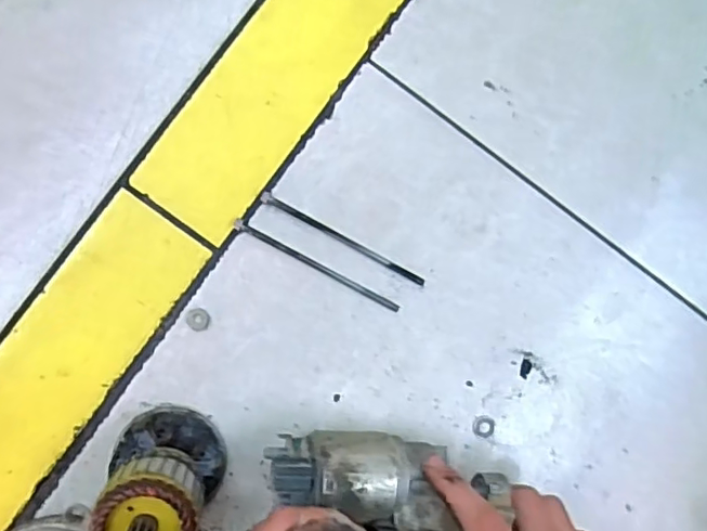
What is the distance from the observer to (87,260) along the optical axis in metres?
0.398

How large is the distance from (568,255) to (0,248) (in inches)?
14.77

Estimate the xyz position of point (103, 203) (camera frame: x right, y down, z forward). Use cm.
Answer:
(-16.1, -4.0, 40.0)

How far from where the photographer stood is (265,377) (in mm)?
406

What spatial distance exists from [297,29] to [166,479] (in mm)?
287

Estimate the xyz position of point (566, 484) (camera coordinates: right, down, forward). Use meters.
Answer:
(0.145, 0.149, 0.421)

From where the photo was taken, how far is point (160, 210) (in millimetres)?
403

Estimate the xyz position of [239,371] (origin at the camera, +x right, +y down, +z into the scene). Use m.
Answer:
(-0.074, 0.069, 0.404)

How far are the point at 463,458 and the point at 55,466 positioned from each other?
0.868 feet

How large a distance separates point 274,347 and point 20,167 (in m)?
0.198

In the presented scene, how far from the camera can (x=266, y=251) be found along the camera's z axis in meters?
0.407

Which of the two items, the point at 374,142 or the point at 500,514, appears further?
the point at 374,142

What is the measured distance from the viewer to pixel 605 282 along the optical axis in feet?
1.413

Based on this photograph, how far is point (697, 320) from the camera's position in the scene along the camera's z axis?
431 mm

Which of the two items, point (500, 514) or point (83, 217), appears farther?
point (83, 217)

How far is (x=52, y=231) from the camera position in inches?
15.68

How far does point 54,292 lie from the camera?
39.7cm

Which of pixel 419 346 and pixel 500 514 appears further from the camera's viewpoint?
pixel 419 346

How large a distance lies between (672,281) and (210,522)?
353 millimetres

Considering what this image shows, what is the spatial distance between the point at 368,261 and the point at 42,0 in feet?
0.880

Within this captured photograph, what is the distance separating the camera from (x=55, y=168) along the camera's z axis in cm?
39.5
